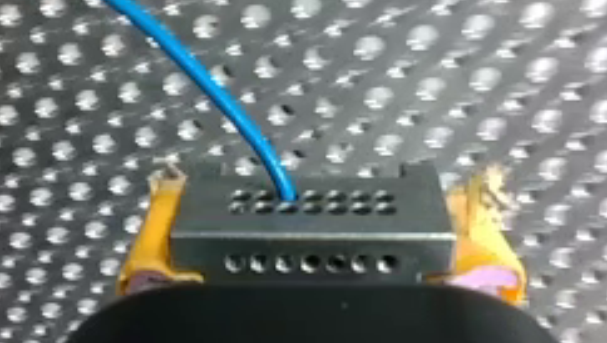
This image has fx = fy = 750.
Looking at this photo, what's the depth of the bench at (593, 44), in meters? 0.265 m
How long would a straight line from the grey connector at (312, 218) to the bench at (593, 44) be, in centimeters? 19.1 cm
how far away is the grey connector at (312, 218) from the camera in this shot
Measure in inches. 4.4 in
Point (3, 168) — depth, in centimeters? 34.0 cm
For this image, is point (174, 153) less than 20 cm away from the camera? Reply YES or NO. NO
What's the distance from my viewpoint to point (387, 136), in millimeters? 296 mm
